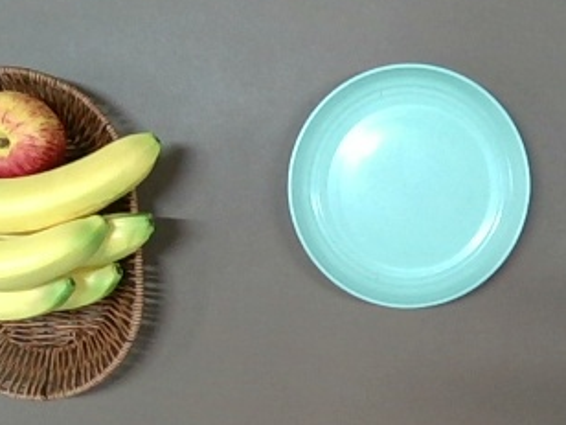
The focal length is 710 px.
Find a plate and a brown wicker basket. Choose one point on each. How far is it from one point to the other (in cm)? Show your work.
Plate: at (407, 177), depth ≈ 60.3 cm
Brown wicker basket: at (52, 356), depth ≈ 63.2 cm
Offset across the image ≈ 35.0 cm
Depth offset = 63.2 - 60.3 = 2.9 cm
Straight-line distance = √(offset across the image² + depth offset²) = √(35.0² + 2.9²) = 35.1 cm
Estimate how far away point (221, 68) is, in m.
0.595
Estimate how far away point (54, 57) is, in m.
0.597
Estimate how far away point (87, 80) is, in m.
0.599
